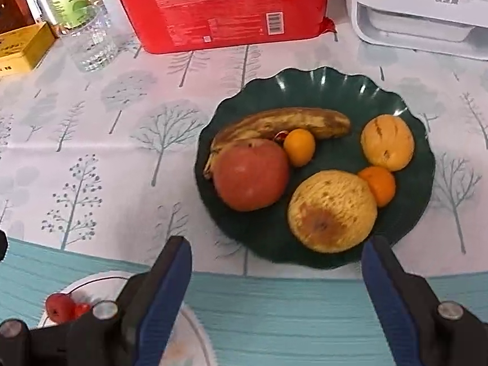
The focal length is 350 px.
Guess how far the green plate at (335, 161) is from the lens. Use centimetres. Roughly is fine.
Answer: 34 cm
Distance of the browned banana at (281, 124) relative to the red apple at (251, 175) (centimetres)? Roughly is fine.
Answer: 8 cm
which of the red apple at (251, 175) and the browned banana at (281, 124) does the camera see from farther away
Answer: The browned banana
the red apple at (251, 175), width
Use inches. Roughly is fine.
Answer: 3 in
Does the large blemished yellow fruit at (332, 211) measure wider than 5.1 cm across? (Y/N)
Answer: Y
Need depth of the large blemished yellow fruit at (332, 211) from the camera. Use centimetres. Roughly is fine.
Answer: 25 cm
